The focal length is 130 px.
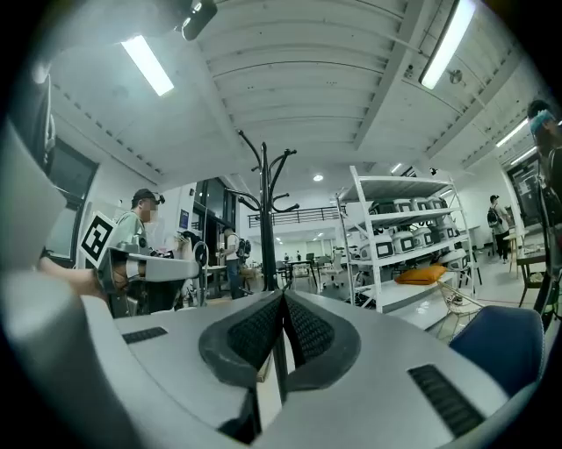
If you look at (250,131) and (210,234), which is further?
(210,234)

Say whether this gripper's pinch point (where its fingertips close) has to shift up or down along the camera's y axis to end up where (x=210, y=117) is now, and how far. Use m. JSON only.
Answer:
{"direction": "up", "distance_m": 1.428}

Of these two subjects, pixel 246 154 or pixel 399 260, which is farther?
pixel 246 154

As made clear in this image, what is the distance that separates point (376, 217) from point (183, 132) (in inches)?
103.24

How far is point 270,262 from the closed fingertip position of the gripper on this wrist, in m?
0.389

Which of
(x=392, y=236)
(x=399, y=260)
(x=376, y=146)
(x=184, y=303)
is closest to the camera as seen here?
(x=399, y=260)

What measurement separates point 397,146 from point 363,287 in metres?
2.626

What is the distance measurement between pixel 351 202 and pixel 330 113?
4.263 ft

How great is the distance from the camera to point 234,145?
1673 mm

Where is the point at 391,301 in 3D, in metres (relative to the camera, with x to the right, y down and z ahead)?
(0.994, 0.709, 0.916)

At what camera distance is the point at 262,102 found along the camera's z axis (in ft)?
4.130

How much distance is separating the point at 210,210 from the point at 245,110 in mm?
3753

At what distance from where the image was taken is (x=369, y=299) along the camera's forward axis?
43.46 inches

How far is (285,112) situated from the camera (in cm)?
143.3

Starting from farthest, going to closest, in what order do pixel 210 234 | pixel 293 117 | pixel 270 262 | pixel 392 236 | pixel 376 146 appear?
pixel 210 234
pixel 376 146
pixel 293 117
pixel 392 236
pixel 270 262

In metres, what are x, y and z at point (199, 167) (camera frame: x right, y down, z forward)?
(-1.505, -1.023, 2.059)

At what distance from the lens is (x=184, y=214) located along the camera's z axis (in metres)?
2.881

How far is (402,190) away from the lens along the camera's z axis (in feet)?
4.709

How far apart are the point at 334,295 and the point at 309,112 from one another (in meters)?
3.372

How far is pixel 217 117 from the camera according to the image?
1175 millimetres

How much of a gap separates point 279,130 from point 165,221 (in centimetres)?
290.8

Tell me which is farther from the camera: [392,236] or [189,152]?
[189,152]

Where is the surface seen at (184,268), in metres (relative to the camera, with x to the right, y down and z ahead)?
(-0.142, 0.064, 0.161)

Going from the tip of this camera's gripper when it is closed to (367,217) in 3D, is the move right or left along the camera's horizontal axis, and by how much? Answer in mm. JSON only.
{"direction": "right", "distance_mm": 787}

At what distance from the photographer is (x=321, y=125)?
165.1 centimetres

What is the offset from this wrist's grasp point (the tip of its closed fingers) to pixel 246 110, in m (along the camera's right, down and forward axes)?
(-0.459, -1.494, 1.237)

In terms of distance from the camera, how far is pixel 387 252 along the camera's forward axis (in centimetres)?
115.5
